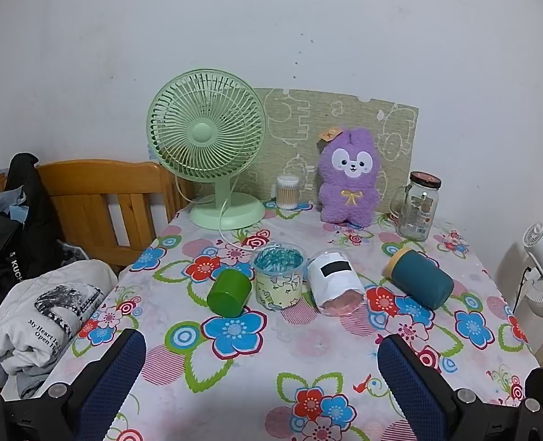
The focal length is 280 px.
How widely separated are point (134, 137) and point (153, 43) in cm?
26.5

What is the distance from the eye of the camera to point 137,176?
70.1 centimetres

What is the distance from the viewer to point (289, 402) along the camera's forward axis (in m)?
0.251

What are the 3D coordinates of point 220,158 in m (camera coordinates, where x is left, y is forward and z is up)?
(0.090, 0.488, 0.112)

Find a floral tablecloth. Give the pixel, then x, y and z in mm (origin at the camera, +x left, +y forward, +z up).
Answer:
(248, 408), at (23, 243, -194)

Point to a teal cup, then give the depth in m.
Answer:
[417,278], 0.385 m

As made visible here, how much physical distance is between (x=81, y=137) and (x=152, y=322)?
2.227 feet

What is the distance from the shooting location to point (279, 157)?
0.683m

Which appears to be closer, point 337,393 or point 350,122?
point 337,393

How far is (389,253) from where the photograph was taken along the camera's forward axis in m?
0.523

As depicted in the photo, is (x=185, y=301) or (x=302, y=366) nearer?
(x=302, y=366)

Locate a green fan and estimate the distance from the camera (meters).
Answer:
[207, 148], 0.470 meters

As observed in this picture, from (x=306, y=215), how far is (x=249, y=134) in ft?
0.854

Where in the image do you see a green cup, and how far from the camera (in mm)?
[228,293], 344 mm

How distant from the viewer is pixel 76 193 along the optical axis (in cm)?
74.5

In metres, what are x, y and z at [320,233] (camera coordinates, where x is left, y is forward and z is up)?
(-0.103, 0.580, -0.027)

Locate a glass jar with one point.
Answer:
(419, 212)

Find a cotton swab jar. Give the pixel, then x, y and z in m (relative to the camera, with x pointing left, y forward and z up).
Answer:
(287, 192), at (-0.038, 0.666, 0.068)

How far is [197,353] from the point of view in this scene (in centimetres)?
30.5

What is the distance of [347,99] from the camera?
59.9 centimetres

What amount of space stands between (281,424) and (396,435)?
0.414 ft

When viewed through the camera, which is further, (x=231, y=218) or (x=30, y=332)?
(x=231, y=218)

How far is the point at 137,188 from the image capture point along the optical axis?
0.717 meters
